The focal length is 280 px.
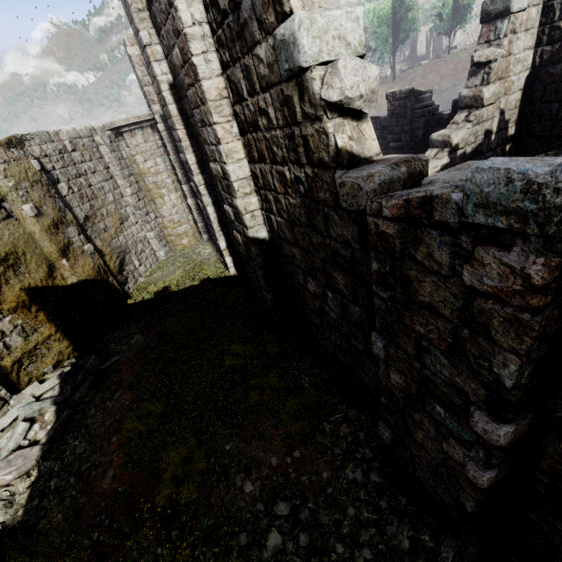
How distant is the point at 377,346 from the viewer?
3084 mm

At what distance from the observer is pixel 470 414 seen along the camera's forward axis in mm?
2236

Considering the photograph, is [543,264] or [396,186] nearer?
[543,264]

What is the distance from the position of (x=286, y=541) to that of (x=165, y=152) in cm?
1460

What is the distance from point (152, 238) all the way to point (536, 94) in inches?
607

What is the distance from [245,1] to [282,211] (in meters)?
2.66

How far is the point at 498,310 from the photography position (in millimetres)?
1672

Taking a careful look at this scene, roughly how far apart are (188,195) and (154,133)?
296 centimetres

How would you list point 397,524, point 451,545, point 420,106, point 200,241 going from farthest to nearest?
point 200,241
point 420,106
point 397,524
point 451,545

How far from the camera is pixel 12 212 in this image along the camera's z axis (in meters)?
7.96

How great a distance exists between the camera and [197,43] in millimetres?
4414

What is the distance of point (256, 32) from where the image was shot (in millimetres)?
3355

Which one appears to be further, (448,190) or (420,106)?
(420,106)

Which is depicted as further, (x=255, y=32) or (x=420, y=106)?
(x=420, y=106)

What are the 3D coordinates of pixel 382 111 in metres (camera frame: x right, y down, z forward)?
(16.68, -27.95, 46.22)

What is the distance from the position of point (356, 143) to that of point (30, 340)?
9.78 meters

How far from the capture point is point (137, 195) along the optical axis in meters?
13.1

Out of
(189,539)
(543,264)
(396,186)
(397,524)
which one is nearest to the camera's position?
(543,264)

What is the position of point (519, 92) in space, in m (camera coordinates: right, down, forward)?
(7.19, -5.68, 8.47)

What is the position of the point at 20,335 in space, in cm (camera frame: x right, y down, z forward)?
(-720, 149, 777)

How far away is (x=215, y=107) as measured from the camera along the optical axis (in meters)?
4.84

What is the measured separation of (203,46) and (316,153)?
2995 mm

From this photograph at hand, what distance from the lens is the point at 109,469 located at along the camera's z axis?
5.58m
